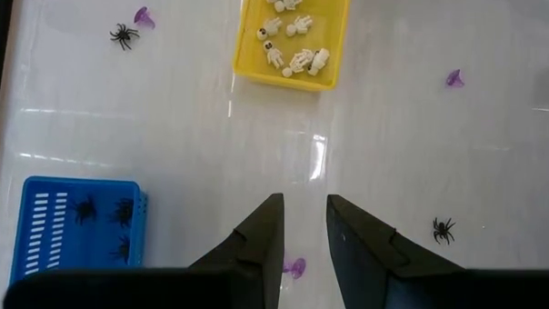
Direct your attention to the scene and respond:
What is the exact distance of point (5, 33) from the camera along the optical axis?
14.19 inches

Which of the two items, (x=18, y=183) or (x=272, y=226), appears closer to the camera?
(x=272, y=226)

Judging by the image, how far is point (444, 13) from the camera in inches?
14.97

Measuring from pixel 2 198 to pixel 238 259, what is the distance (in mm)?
421

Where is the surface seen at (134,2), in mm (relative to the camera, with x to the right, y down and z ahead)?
(-174, -191, 369)

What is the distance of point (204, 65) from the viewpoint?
365 millimetres

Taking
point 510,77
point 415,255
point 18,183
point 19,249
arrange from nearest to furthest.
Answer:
point 415,255 < point 19,249 < point 18,183 < point 510,77

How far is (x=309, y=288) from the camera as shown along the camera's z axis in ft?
1.14

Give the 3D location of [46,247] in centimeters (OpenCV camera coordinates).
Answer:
(-24.4, 10.0, 31.6)

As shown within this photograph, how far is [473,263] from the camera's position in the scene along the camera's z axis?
354mm

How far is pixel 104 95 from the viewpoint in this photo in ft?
1.18

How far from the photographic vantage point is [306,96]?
14.38 inches

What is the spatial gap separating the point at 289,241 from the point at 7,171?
13.45 inches

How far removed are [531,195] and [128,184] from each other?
1.565ft

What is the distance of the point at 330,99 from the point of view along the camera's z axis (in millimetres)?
366

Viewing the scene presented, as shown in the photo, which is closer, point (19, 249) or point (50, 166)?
point (19, 249)

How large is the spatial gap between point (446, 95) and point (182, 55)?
33.8cm

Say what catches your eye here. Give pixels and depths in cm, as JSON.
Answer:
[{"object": "purple trinket", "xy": [295, 267], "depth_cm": 34.8}]
